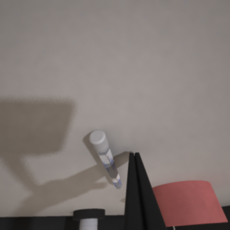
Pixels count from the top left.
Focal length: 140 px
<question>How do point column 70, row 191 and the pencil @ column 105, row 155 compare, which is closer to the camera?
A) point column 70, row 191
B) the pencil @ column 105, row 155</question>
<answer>B</answer>
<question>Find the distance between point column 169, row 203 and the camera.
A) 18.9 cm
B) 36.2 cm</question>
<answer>A</answer>
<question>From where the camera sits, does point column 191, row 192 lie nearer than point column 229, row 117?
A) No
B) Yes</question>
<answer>A</answer>
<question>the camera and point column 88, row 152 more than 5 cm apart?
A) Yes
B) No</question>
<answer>A</answer>
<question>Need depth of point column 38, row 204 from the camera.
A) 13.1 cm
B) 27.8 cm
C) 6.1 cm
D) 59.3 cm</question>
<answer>B</answer>
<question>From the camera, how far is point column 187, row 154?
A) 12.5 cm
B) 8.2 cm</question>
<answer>A</answer>
